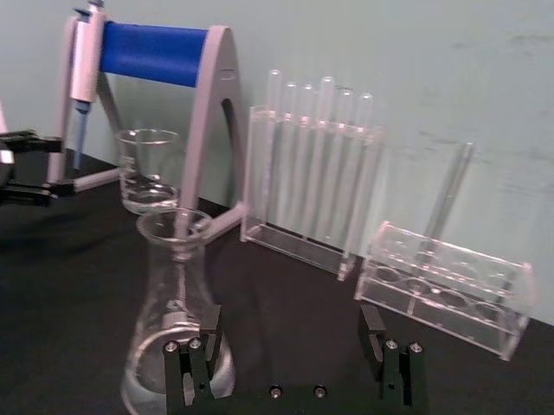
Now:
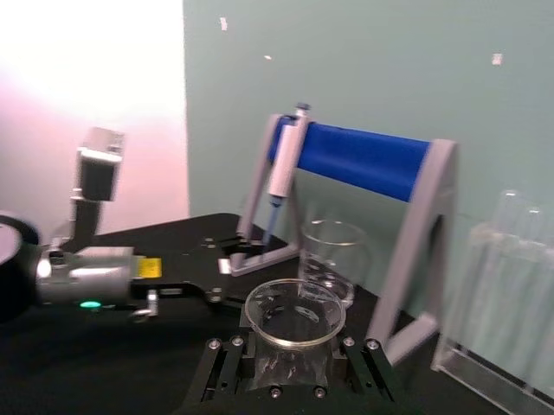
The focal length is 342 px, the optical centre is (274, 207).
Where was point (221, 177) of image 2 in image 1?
[40, 108]
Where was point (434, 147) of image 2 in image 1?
[211, 33]
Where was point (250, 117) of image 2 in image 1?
[59, 32]
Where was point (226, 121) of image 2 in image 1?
[33, 39]
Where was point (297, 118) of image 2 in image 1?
[90, 14]
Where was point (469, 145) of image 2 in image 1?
[254, 42]
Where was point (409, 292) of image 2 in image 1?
[227, 189]
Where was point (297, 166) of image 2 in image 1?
[99, 68]
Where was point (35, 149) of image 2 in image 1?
out of view
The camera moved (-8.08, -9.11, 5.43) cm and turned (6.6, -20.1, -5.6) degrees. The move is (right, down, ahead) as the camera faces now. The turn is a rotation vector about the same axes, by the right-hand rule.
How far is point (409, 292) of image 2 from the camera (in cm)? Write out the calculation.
In image 1: (227, 189)
Lens distortion: small
Without the rotation = (227, 189) rotated by (-6.6, 20.1, 5.6) degrees = (348, 230)
Shift in y = 230 - 292 = -62 px
Pixels from centre = 230 - 207 = 23 px
Depth = (focal length * move down - pixels from centre * move ahead) / shift = (342 * (-9.11) - 23 * 5.43) / (-62) = (-3115.62 - 124.89) / (-62) = -3240.51 / (-62) = 52.3 cm
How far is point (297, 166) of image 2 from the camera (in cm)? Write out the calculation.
In image 1: (99, 68)
Lens distortion: small
Without the rotation = (99, 68) rotated by (-6.6, 20.1, 5.6) degrees = (246, 114)
Shift in y = 114 - 166 = -52 px
Pixels from centre = 114 - 207 = -93 px
Depth = (focal length * move down - pixels from centre * move ahead) / shift = (342 * (-9.11) - (-93) * 5.43) / (-52) = (-3115.62 - (-504.99)) / (-52) = -2610.63 / (-52) = 50.2 cm
